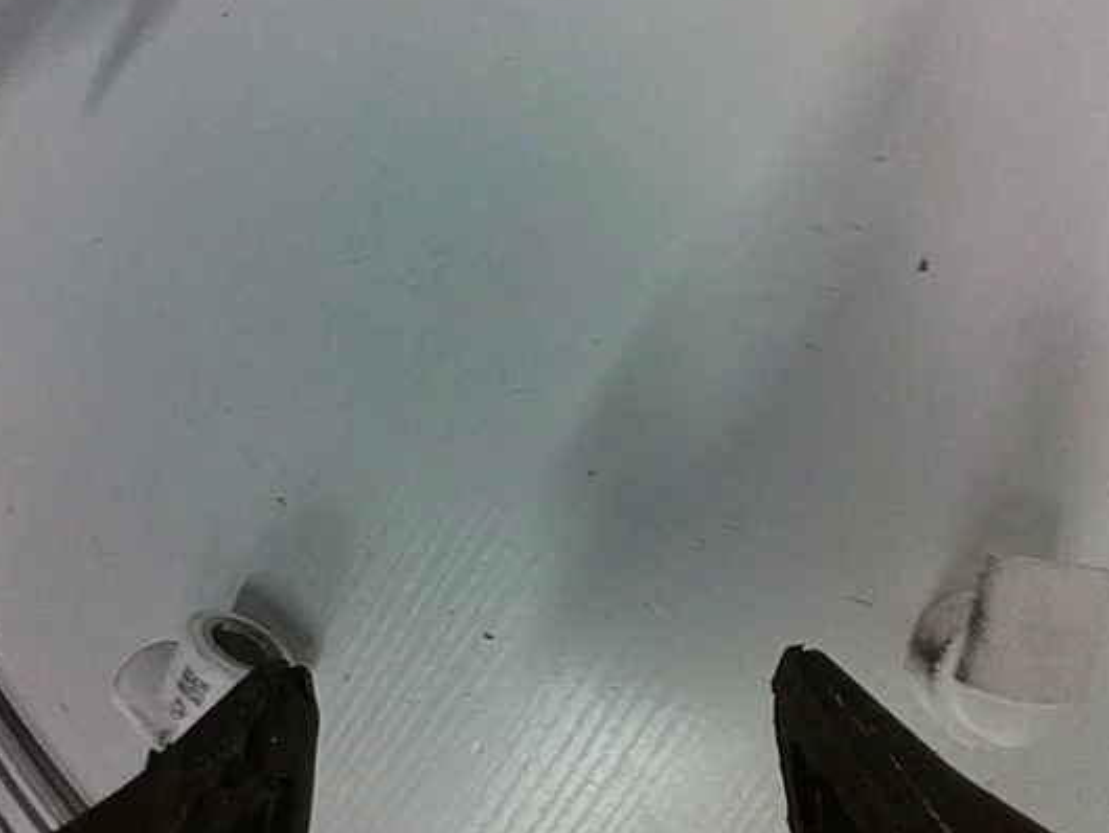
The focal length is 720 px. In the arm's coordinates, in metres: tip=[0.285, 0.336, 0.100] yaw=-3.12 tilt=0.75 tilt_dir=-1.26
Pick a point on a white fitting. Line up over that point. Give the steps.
White fitting: at (1026, 656)
Spot straight below the gripper: (641, 608)
Gap right in the image ≈ 0.090 m
Gap up in the image ≈ -0.009 m
Image right, in the arm's axes = (cos(yaw), sin(yaw)) = (cos(-3.12), sin(-3.12)) = (-1.000, -0.022)
Image up, in the arm's axes = (-sin(yaw), cos(yaw)) = (0.022, -1.000)
Move = gap right × image right + gap up × image up = 0.090 × (-1.000, -0.022) + (-0.009) × (0.022, -1.000) = (-0.090, 0.007) m
Goal = tip + move = (0.285, 0.336) + (-0.090, 0.007) = (0.195, 0.343) m
Distance to move = √((-0.090)² + 0.007²) = 0.090 m
Lined up to begin with (within 0.02 m)? 0.090 ≥ 0.02, so no
